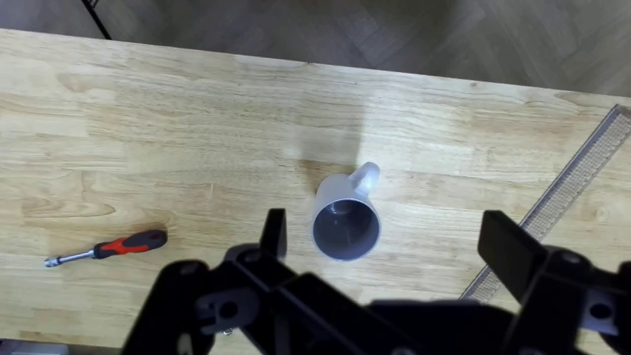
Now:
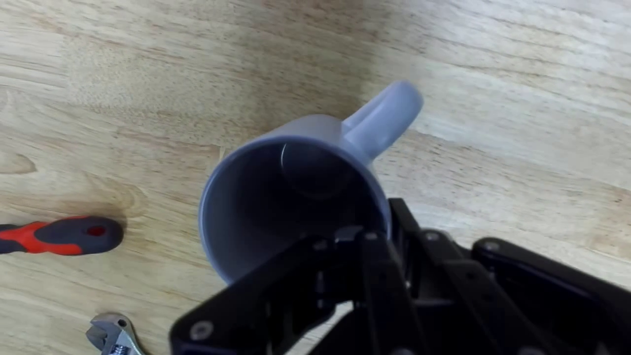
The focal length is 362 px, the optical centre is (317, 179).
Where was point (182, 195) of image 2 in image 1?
[194, 211]
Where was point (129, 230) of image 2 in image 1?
[169, 234]
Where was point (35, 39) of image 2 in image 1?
[109, 146]
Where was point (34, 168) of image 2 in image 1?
[114, 210]
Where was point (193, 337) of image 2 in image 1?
on the gripper
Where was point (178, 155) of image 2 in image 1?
[189, 191]
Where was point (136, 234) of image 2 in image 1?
[173, 235]
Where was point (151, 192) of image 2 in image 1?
[178, 212]
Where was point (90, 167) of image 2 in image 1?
[144, 205]
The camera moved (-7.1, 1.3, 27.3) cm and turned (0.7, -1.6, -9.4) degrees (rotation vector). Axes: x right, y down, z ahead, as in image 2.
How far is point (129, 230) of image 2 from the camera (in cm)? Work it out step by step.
In image 1: (169, 234)
Lens distortion: small
Without the rotation = (169, 234) rotated by (-0.7, 1.6, 9.4) degrees = (173, 214)
Shift in x = 173 - 129 = 44 px
Pixels from centre = 173 - 317 = -144 px
Depth = (focal length * move right - pixels from centre * move ahead) / shift = (362 * (-7.1) - (-144) * 27.3) / 44 = (-2570.2 - (-3931.2)) / 44 = 1361 / 44 = 30.9 cm
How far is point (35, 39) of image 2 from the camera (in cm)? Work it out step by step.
In image 1: (109, 146)
Lens distortion: small
Without the rotation = (109, 146) rotated by (-0.7, 1.6, 9.4) degrees = (130, 119)
Shift in x = 130 - 35 = 95 px
Pixels from centre = 130 - 317 = -187 px
Depth = (focal length * move right - pixels from centre * move ahead) / shift = (362 * (-7.1) - (-187) * 27.3) / 95 = (-2570.2 - (-5105.1)) / 95 = 2534.9 / 95 = 26.7 cm
